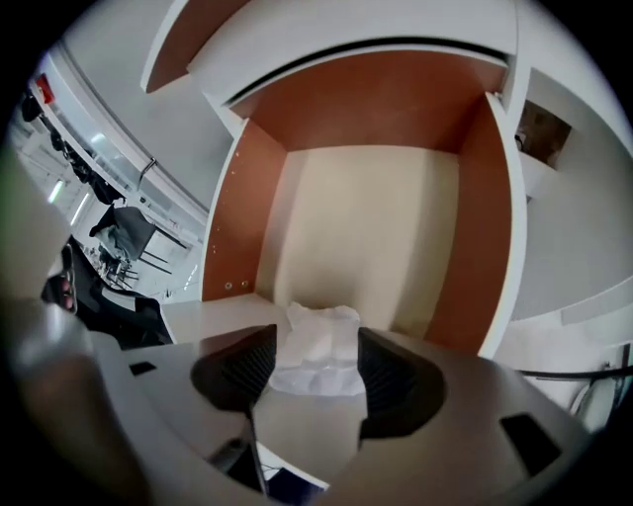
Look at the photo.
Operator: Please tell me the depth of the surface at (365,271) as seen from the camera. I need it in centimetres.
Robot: Looks like 18.0 centimetres.
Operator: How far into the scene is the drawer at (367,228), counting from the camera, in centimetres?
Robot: The camera is 18.1 centimetres from the drawer at (367,228).
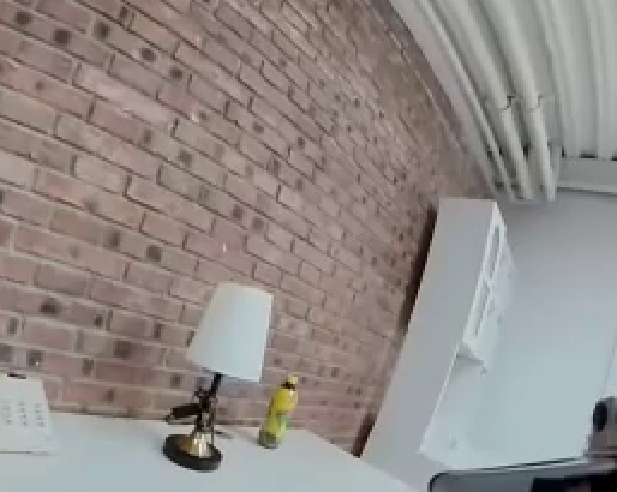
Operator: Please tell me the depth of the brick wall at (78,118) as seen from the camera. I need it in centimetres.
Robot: Looks like 64.3 centimetres.
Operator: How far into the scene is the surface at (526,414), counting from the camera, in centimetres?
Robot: The camera is 258.5 centimetres from the surface at (526,414).
